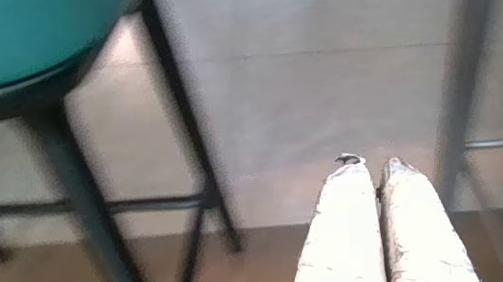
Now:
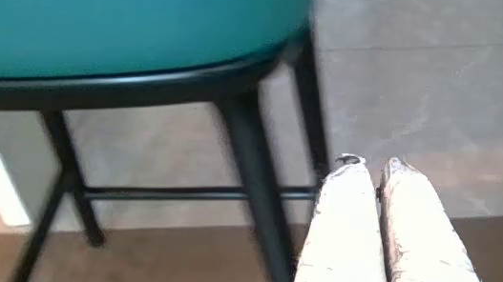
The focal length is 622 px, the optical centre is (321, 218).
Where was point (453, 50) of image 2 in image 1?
[372, 52]
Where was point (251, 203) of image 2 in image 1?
[75, 219]
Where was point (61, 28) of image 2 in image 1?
out of view
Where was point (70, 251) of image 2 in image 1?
out of view
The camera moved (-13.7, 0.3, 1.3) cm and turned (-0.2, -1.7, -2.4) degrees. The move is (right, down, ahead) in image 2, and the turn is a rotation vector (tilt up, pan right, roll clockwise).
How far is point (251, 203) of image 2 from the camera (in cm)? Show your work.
Same point in image 1: (75, 219)
Lens distortion: small
Corrected for the turn = (75, 219) rotated by (0.2, 1.7, 2.4) degrees = (96, 207)
Disparity in x = 96 − 251 = -155 px
Pixels from centre = 96 − 321 = -225 px
Depth = (focal length × move right − pixels from centre × move ahead) / disparity = (622 × (-13.7) − (-225) × 1.3) / (-155) = (-8521.4 − (-292.5)) / (-155) = -8228.9 / (-155) = 53.1 cm
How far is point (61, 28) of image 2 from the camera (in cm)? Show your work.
Same point in image 1: out of view, so can't triangulate
Depth by eye ≈ 35.1 cm
